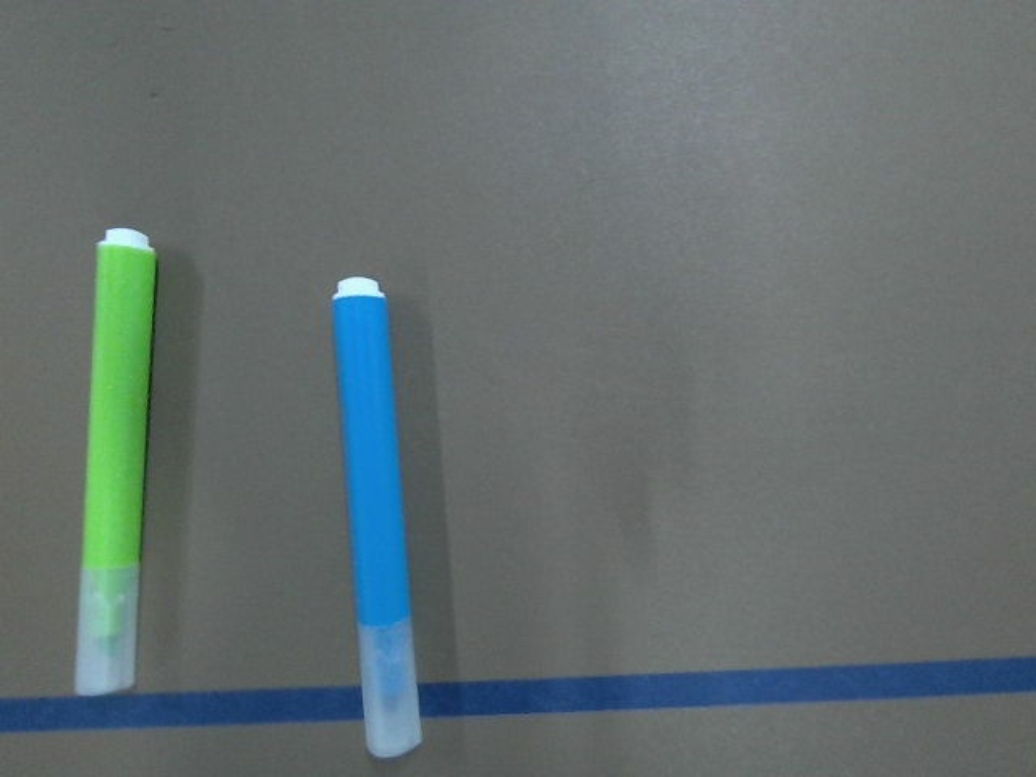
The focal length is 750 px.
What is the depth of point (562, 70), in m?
0.205
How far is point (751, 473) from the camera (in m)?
0.199
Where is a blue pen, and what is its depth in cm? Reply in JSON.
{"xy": [379, 581], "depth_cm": 18.5}
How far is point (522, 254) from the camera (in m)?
0.202
